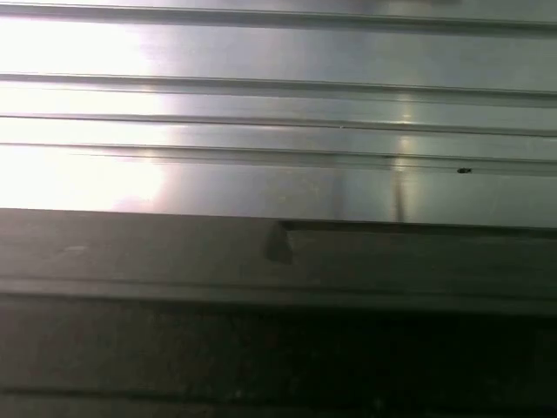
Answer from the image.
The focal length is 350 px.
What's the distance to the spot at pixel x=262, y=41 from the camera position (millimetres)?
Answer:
approx. 198 mm
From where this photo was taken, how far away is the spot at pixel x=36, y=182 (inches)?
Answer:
approx. 8.3 in
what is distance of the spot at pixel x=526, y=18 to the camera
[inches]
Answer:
approx. 7.8 in
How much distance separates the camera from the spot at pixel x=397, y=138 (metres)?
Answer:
approx. 0.205 m
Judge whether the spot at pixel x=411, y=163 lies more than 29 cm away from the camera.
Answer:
no
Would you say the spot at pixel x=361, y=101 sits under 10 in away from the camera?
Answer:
yes
